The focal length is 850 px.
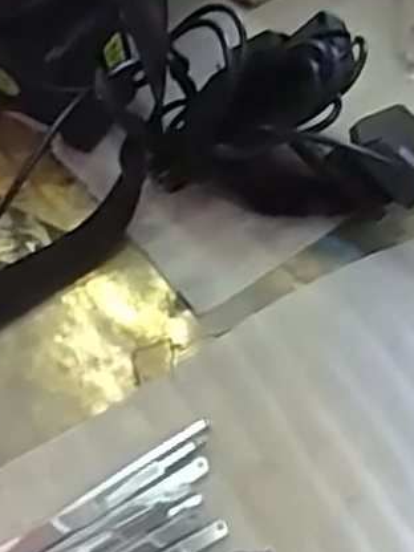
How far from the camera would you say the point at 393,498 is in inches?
13.02

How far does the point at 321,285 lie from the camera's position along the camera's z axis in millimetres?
370

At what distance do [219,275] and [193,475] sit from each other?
90 mm

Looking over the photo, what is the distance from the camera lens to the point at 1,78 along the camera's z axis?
40.1 centimetres

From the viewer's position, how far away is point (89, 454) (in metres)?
0.348

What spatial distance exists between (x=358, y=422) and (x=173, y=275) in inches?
4.17

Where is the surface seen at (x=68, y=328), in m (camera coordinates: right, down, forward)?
(-0.061, 0.022, 0.378)

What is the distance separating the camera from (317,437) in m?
0.339

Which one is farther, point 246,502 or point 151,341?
point 151,341

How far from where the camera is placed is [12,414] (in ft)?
1.182

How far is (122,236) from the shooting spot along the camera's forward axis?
39.5cm

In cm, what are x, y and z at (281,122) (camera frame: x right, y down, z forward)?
(3.1, -6.2, 34.1)

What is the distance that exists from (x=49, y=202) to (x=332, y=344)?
0.156 metres

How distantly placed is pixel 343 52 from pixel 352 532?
19.1cm

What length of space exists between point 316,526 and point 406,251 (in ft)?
0.419

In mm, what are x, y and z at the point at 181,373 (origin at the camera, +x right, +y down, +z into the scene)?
(-11, 41, 364)

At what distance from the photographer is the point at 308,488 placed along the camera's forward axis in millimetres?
332

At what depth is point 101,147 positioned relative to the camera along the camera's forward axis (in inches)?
16.83

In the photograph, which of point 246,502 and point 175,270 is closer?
point 246,502

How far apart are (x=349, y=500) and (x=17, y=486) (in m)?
0.129
